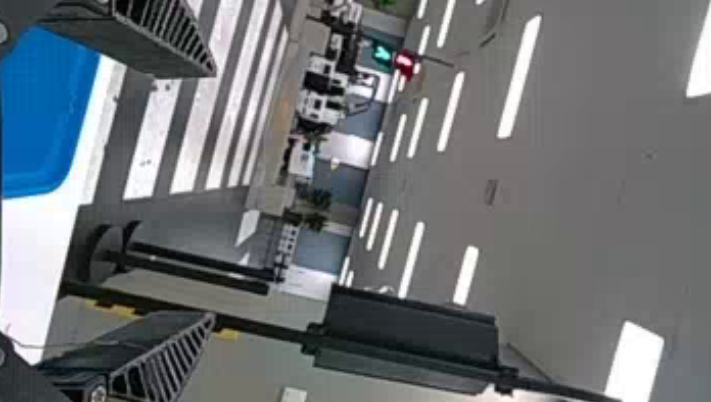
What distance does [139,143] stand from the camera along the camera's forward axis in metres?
2.344

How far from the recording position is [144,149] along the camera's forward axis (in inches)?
95.29

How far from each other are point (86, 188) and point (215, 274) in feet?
2.324

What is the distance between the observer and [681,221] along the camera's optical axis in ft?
6.433

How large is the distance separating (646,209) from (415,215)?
15.668 ft

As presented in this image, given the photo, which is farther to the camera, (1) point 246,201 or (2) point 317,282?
(2) point 317,282

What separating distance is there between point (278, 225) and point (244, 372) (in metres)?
7.599

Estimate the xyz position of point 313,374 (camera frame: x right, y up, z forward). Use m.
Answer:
(-0.214, -0.895, 2.295)

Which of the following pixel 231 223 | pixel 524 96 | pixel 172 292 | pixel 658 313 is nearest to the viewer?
pixel 658 313

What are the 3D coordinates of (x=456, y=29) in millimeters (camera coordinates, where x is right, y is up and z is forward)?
(1697, 2883, 7290)

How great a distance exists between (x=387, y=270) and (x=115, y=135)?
6.155 m

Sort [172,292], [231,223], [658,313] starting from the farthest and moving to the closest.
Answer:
[231,223] > [172,292] > [658,313]

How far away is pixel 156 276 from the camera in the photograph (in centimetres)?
248.2

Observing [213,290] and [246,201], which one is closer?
[213,290]

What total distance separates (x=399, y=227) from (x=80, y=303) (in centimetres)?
610.5

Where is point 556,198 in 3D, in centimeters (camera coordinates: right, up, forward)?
(141.5, 1.4, 305.0)

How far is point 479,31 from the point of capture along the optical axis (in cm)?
591.1

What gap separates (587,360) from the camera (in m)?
2.355

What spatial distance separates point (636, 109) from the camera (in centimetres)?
244.5

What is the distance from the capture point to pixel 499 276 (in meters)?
3.634

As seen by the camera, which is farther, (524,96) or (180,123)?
(524,96)

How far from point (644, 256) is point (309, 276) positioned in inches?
335.23

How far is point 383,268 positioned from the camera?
26.550ft
